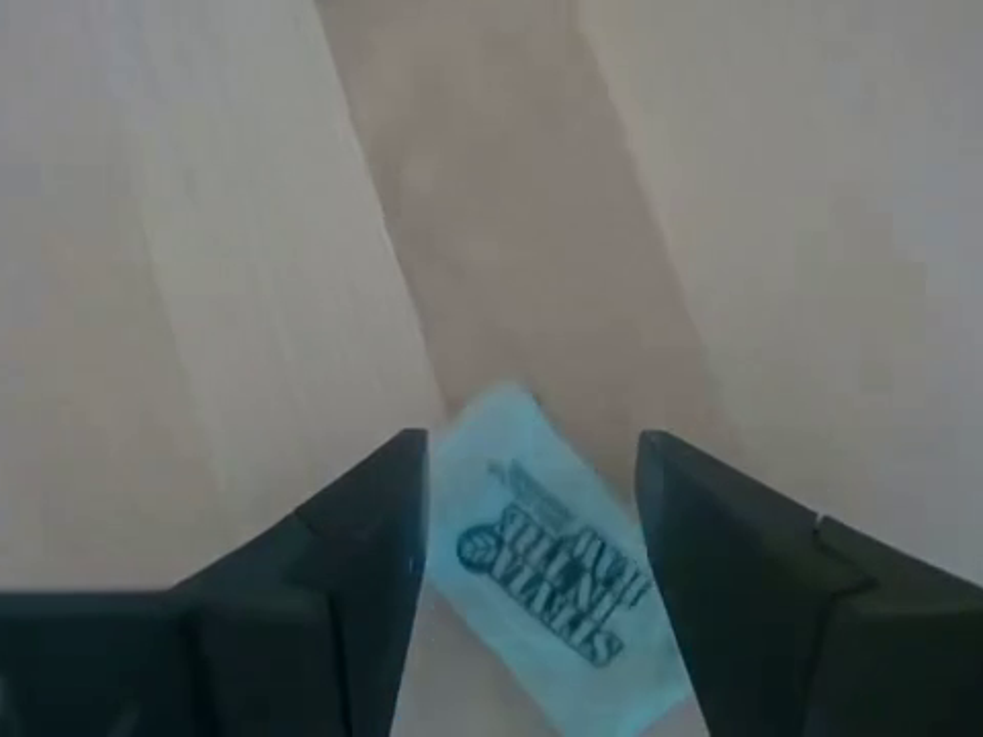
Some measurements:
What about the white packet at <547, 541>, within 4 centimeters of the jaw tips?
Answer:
yes
